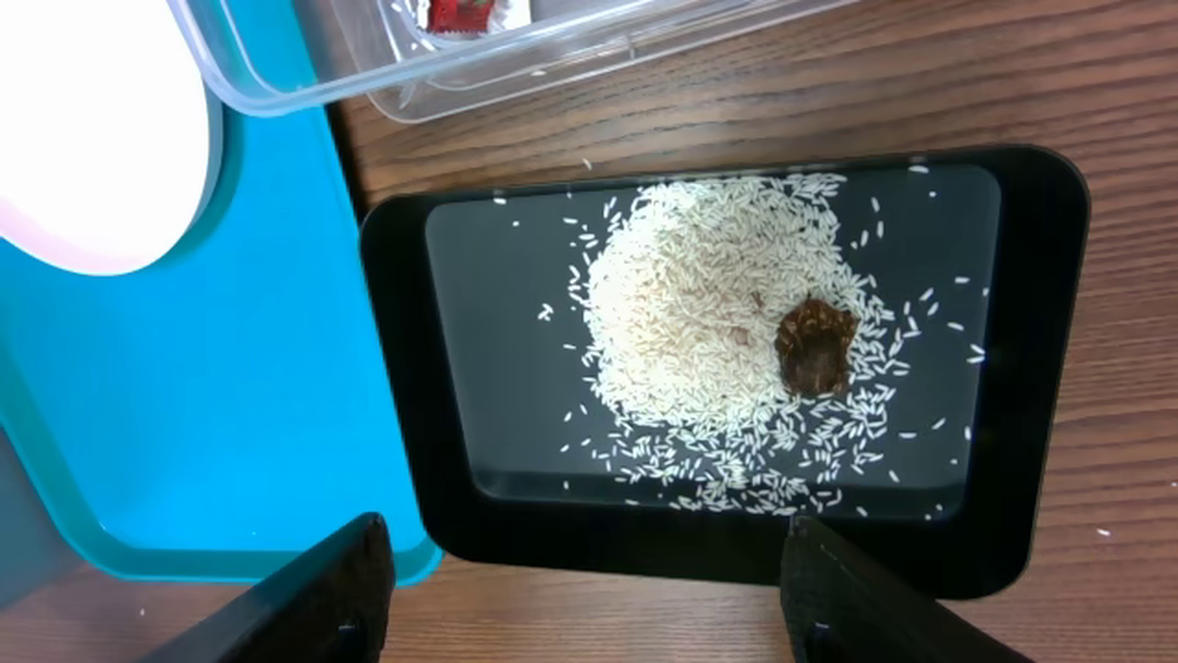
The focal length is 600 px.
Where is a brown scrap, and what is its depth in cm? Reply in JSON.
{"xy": [816, 345], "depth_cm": 24.7}
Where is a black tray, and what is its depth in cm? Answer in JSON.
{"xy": [1050, 369], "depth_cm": 21.3}
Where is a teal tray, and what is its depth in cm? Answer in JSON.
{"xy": [219, 369], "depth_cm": 34.8}
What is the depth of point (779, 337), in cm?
26.2
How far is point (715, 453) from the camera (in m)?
0.294
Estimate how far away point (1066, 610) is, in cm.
28.3
